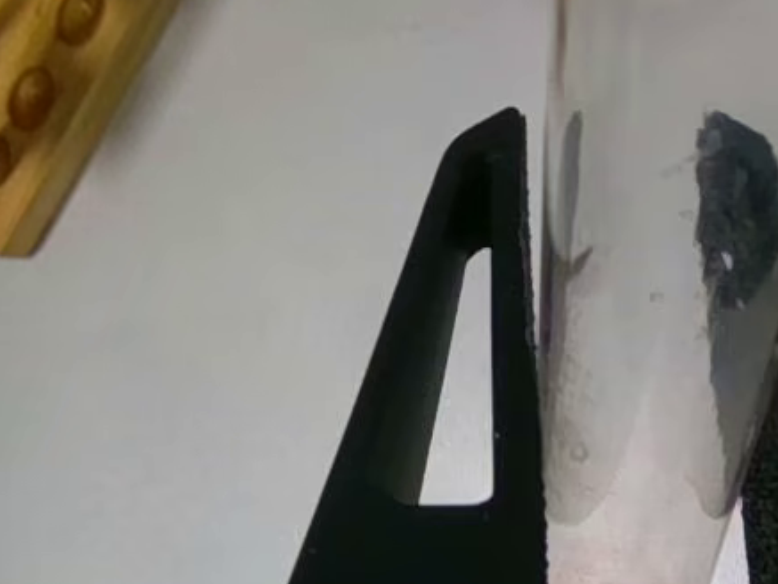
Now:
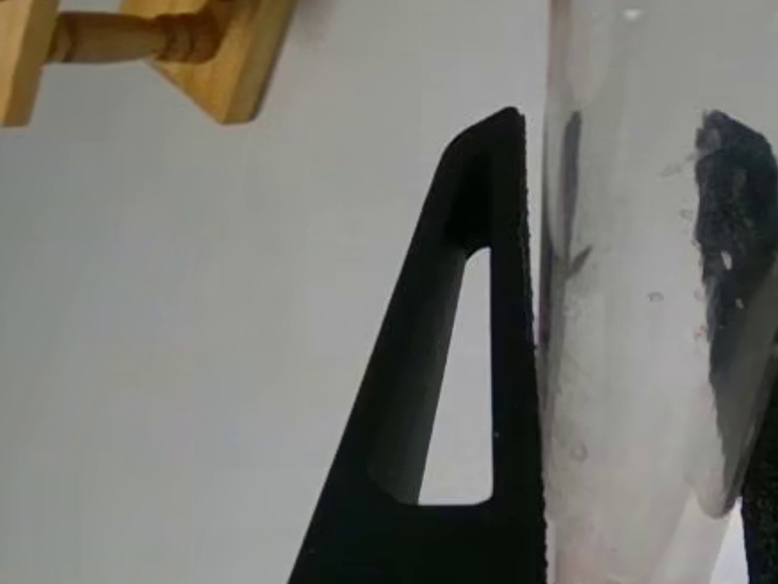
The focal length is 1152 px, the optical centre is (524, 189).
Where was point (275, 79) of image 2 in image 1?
[63, 216]
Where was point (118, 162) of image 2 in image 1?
out of view
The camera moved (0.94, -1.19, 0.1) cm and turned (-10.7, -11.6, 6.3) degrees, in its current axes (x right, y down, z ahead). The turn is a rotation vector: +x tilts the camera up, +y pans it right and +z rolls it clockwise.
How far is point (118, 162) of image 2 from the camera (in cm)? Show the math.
Same point in image 1: out of view, so can't triangulate
Estimated depth ≈ 41.8 cm
